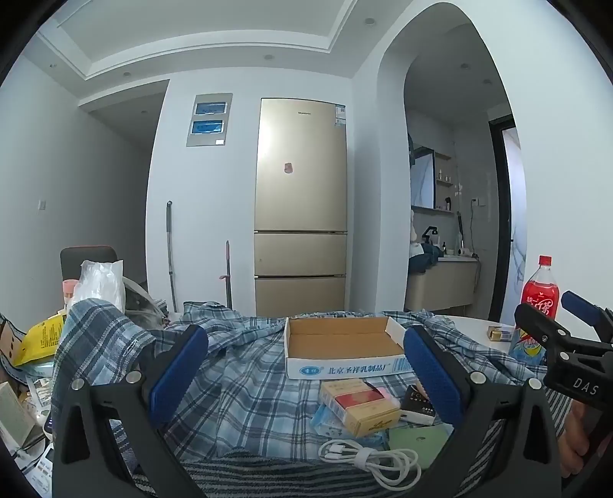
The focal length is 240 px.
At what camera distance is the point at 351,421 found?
0.637ft

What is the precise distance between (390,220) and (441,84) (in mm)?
1396

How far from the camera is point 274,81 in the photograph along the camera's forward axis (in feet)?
5.302

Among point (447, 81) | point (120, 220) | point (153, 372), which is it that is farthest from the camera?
point (120, 220)

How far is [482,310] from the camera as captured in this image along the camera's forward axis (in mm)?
1738

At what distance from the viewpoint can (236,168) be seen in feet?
5.438

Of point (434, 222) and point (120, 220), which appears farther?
point (120, 220)

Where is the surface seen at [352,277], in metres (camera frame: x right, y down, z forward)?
(0.378, 0.162, 1.917)

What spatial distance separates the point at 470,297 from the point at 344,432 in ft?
6.685

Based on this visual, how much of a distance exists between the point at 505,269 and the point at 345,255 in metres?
1.535

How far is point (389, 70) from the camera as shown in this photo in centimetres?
124.8

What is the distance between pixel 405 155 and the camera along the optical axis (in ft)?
4.730

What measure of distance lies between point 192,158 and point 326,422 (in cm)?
191.0

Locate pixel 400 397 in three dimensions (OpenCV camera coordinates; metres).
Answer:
(0.138, 0.204, 0.280)

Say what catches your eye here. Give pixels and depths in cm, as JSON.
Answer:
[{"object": "plaid shirt", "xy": [238, 367], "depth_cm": 34.0}, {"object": "tall gold three-door refrigerator", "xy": [301, 207], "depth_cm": 127.7}, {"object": "vanity counter", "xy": [444, 283], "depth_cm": 157.5}, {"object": "mop handle", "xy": [169, 252], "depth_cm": 161.8}, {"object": "rounded archway", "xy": [452, 153], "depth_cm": 198.8}, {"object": "cardboard tray", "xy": [340, 344], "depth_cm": 46.1}]

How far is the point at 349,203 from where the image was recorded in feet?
6.202

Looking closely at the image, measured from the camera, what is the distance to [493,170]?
5.100 ft

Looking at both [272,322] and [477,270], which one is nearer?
[272,322]
